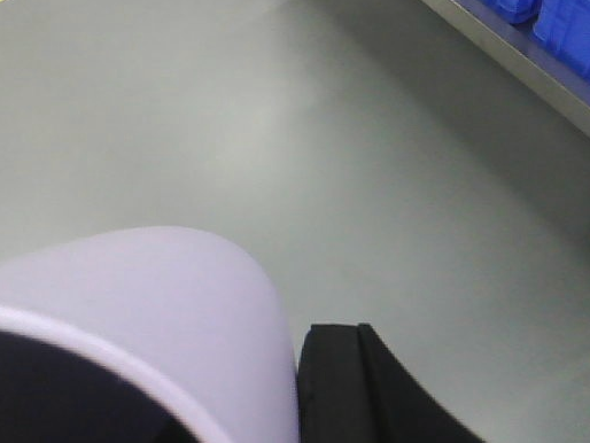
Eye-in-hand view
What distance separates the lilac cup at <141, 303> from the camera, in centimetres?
11.2 centimetres.

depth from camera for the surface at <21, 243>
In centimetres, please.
143.8 centimetres.

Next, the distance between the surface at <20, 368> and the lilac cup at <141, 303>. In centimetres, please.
2.6 centimetres.

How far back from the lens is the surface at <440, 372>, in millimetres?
988 millimetres.

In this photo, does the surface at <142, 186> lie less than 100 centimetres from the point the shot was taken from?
Nope.

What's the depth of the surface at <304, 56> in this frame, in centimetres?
165.2 centimetres.

